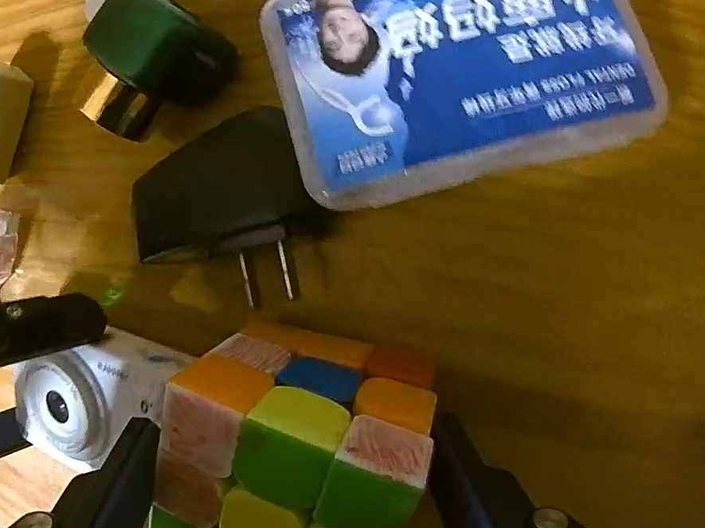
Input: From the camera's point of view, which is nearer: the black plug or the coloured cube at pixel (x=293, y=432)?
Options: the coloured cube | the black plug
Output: the coloured cube
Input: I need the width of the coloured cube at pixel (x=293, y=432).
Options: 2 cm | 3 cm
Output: 2 cm
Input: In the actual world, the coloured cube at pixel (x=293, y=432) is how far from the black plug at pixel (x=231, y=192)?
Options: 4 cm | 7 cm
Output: 7 cm
